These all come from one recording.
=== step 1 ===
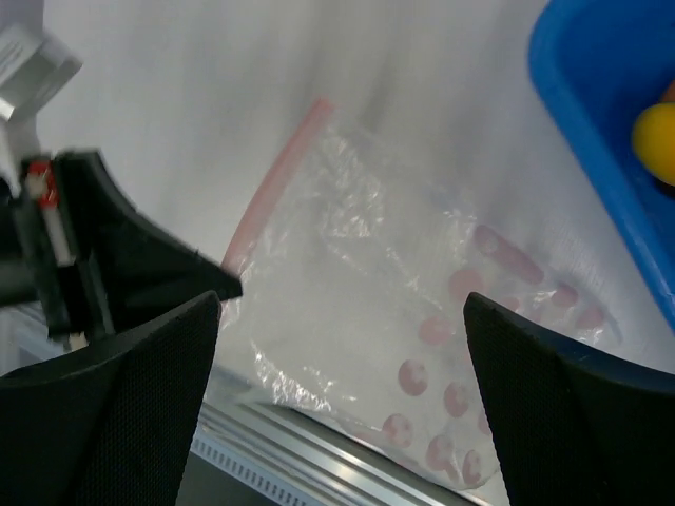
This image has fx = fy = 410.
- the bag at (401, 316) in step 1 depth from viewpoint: 45.8 centimeters
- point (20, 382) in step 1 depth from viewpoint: 7.0 centimeters
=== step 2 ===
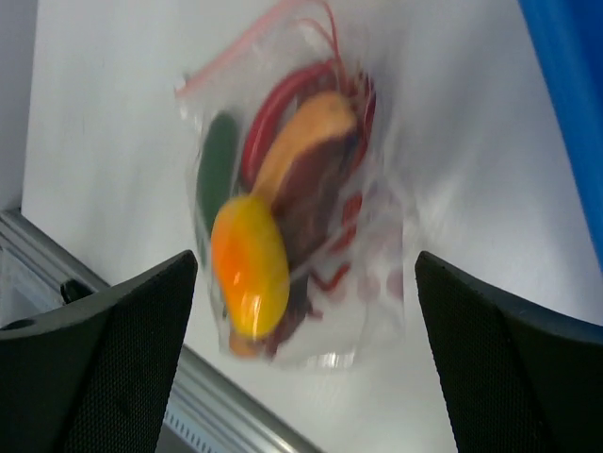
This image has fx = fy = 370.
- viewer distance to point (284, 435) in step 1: 54.1 centimeters
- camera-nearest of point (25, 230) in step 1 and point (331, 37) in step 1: point (25, 230) in step 1
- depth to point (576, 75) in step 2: 25.8 centimeters
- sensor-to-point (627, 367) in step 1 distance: 8.2 centimeters
